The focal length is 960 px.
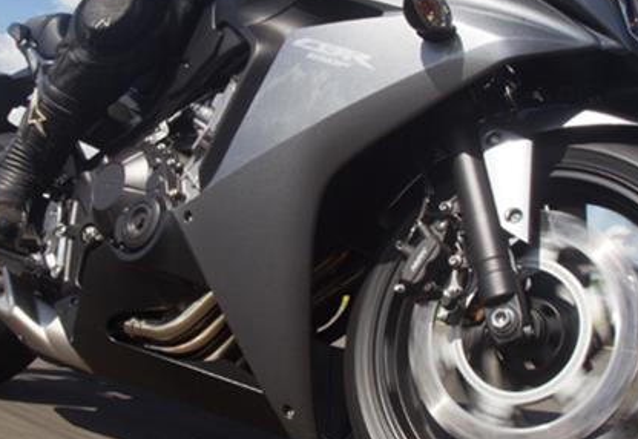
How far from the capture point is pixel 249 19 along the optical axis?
103 inches

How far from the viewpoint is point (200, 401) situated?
2.62 meters

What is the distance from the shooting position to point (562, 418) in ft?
6.58

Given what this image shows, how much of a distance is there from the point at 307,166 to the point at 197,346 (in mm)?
671

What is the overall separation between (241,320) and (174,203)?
1.46 ft

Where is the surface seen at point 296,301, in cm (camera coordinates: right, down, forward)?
(-5, 19, 230)

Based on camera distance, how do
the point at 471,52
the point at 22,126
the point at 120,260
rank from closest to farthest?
1. the point at 471,52
2. the point at 120,260
3. the point at 22,126

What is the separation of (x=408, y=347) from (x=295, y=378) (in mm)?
276

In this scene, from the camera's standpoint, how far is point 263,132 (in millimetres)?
2401

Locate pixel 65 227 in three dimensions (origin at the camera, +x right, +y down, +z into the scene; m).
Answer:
(-0.82, 0.03, 3.06)

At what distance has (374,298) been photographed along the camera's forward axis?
2285mm

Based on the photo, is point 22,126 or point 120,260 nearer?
point 120,260

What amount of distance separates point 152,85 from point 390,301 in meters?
1.25

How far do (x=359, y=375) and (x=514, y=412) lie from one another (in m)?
0.37

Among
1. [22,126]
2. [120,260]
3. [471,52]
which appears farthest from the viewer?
[22,126]

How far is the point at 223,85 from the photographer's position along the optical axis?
2.78 metres

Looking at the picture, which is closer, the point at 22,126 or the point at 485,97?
the point at 485,97

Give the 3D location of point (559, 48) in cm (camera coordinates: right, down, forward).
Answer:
(51, -37, 208)

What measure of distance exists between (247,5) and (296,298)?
0.87 m

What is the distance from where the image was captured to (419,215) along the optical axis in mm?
2283

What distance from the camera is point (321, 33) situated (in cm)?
238

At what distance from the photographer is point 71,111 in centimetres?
308
